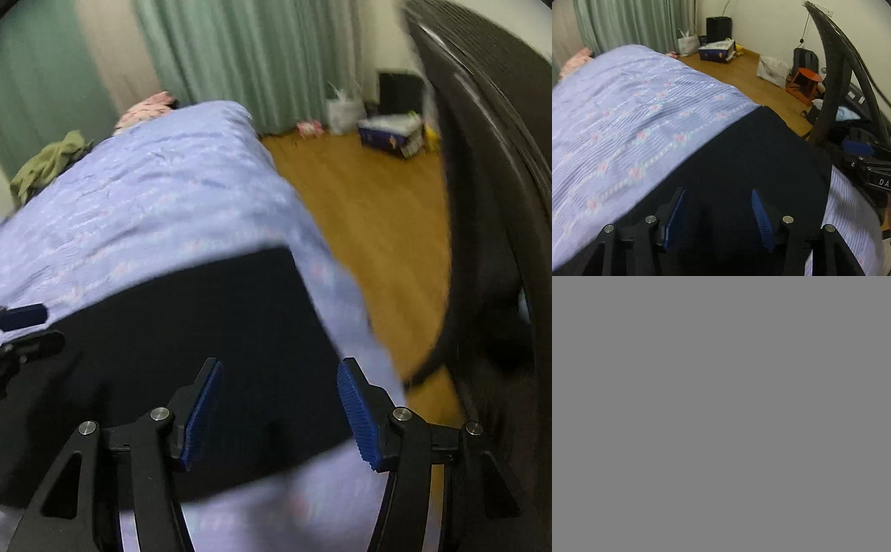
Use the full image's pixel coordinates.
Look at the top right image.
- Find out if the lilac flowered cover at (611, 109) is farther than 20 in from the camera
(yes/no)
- no
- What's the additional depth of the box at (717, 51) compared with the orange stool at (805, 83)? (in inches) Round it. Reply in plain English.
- The front-to-back separation from the orange stool at (805, 83) back to the box at (717, 51) is 9 in.
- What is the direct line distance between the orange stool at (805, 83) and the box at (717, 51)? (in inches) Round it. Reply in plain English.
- As the crow flies, the orange stool at (805, 83) to the box at (717, 51) is 40 in.
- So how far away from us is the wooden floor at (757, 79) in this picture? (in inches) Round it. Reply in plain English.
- From where the picture was taken, the wooden floor at (757, 79) is about 55 in away.
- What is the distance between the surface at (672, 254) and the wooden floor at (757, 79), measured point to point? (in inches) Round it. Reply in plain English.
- distance from the surface at (672, 254) to the wooden floor at (757, 79) is roughly 60 in
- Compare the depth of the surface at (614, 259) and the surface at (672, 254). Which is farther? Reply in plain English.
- Between the surface at (672, 254) and the surface at (614, 259), the one that lies farther from the camera is the surface at (672, 254).
